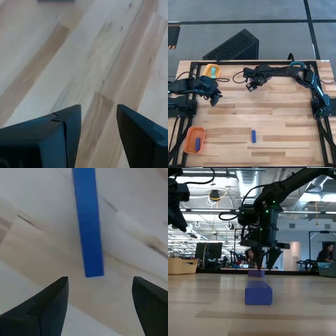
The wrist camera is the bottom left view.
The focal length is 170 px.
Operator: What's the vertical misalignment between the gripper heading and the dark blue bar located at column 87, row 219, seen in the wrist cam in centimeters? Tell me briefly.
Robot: About 4.0 centimeters up.
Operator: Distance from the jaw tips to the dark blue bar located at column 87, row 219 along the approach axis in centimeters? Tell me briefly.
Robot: 1.3 centimeters in the pointing direction.
